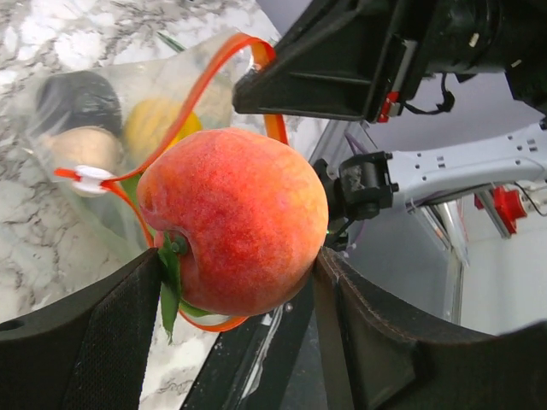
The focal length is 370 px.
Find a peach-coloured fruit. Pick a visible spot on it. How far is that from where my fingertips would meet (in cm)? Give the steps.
Where the fingertips would meet: at (237, 255), depth ≈ 14.9 cm
Peach-coloured fruit: at (230, 191), depth ≈ 11.8 cm
Forward = object depth - fingertip depth = 11.8 - 14.9 = -3.1 cm
Right of the fingertips ≈ -0.1 cm
Down from the fingertips ≈ -2.4 cm
Distance = √(forward² + right² + down²) = √((-3.1)² + (-0.1)² + (-2.4)²) = 3.9 cm
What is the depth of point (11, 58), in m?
0.361
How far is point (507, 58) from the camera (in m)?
0.247
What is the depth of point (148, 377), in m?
0.368
